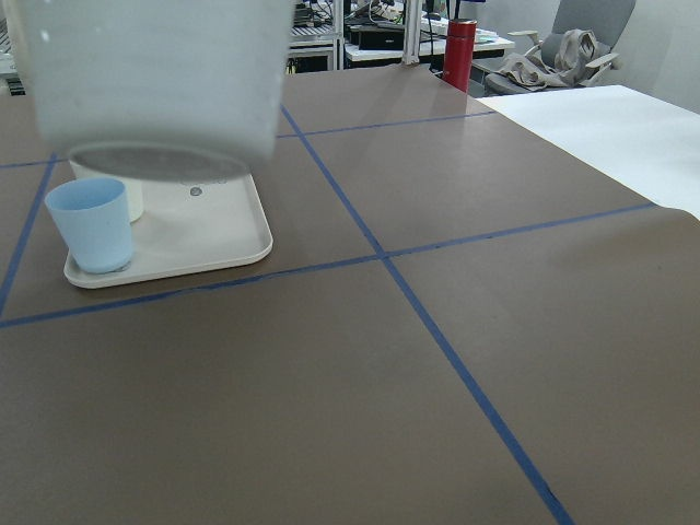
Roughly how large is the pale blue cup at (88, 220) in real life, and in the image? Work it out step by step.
True size ≈ 10.0 cm
Edges: (83, 180), (95, 272)
Apparent size = √((95 − 83)² + (272 − 180)²) = 93 px
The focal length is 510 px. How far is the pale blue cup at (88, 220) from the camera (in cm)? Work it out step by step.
Depth = focal length × true size / apparent size = 510 × 10.0 / 93 = 54.8 cm
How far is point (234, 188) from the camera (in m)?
0.719
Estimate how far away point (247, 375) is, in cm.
43.1
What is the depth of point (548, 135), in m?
1.192
